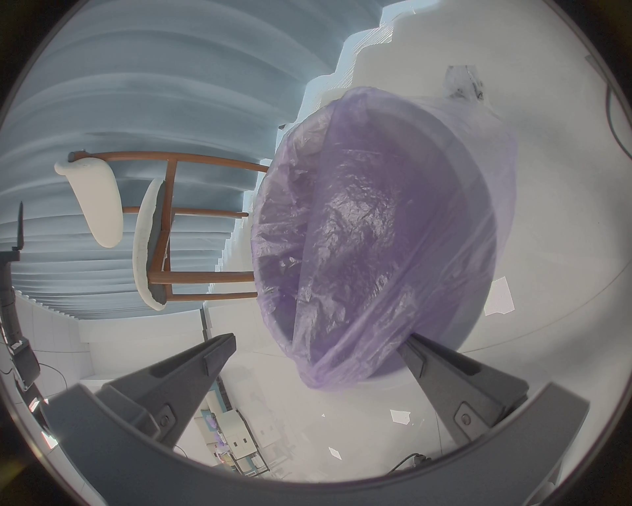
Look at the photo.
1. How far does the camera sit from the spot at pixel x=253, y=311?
88.8 centimeters
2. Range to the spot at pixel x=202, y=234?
91.3 centimeters
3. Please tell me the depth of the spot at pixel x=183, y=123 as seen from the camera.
36.7 centimeters
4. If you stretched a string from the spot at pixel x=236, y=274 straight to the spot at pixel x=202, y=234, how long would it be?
71.4 centimeters
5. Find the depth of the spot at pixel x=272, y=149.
60.7 centimeters
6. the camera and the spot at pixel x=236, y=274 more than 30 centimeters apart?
yes
